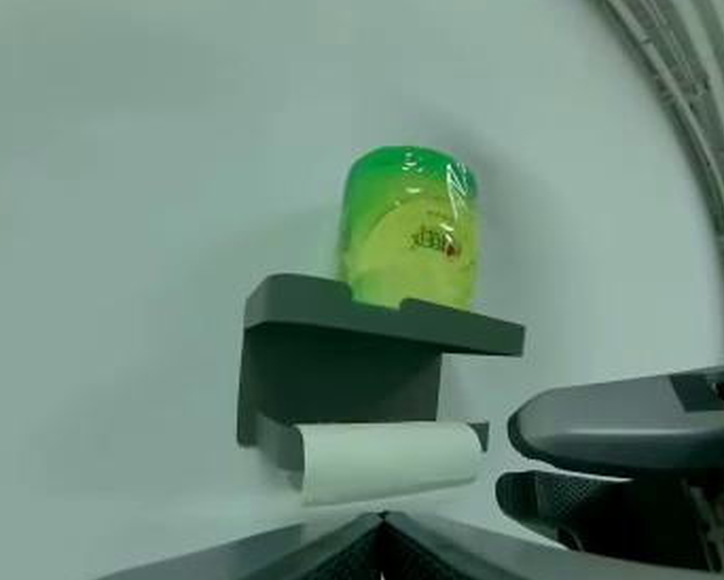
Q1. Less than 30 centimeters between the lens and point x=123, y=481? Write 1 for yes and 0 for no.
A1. 1

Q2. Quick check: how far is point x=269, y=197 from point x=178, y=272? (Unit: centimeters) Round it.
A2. 8

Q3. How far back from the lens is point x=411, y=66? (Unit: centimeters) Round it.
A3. 31

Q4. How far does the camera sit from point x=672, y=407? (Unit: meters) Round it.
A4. 0.08

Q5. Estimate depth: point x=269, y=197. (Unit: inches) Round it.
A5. 9

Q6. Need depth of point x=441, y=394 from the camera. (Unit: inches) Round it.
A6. 11

